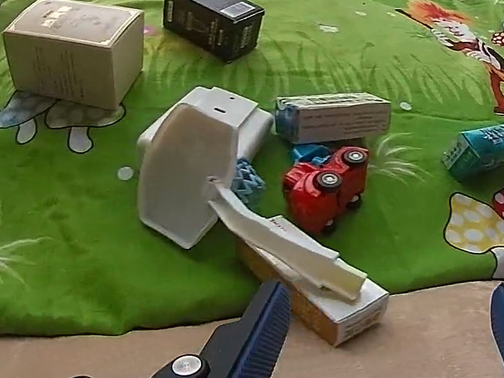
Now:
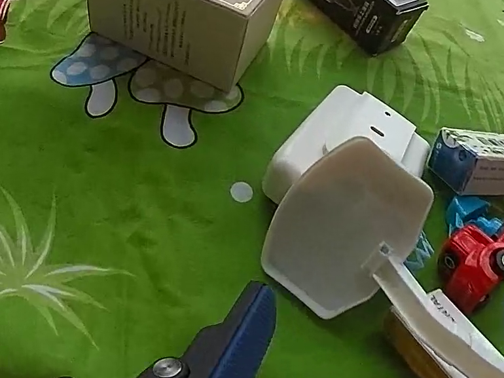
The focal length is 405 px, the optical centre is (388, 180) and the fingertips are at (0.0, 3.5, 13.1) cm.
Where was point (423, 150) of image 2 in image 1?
[266, 119]
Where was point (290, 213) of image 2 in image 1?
[150, 175]
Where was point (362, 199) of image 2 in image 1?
[194, 149]
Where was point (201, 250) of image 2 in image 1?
[98, 215]
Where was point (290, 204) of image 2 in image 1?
[147, 167]
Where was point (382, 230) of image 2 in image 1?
[211, 169]
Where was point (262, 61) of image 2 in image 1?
[139, 85]
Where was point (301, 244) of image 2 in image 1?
[160, 194]
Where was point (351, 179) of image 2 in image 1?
[185, 137]
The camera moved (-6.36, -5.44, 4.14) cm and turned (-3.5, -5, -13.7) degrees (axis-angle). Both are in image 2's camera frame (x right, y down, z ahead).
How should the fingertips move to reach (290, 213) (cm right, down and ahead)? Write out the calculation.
Same point in image 1: (150, 175)
Lens distortion: too large to triangulate
Depth by eye ≈ 14.7 cm
Right of the camera = (x - centre x) × depth / focal length = (290 - 388) × 14.7 / 405 = -3.6 cm
Down from the camera = (y - centre y) × depth / focal length = (213 - 180) × 14.7 / 405 = 1.2 cm
From the fingertips = (right, down, depth) - fingertips = (-3.6, 1.2, 14.7) - (0.0, 3.5, 13.1) = (-3.6, -2.3, 1.6) cm
Would the fingertips close on that exact spot? no
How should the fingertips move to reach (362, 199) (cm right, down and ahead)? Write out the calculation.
Same point in image 1: (194, 149)
Lens distortion: too large to triangulate
Depth by eye ≈ 14.4 cm
Right of the camera = (x - centre x) × depth / focal length = (362 - 388) × 14.4 / 405 = -0.9 cm
Down from the camera = (y - centre y) × depth / focal length = (199 - 180) × 14.4 / 405 = 0.7 cm
From the fingertips = (right, down, depth) - fingertips = (-0.9, 0.7, 14.4) - (0.0, 3.5, 13.1) = (-0.9, -2.8, 1.3) cm
Would the fingertips close on that exact spot? no
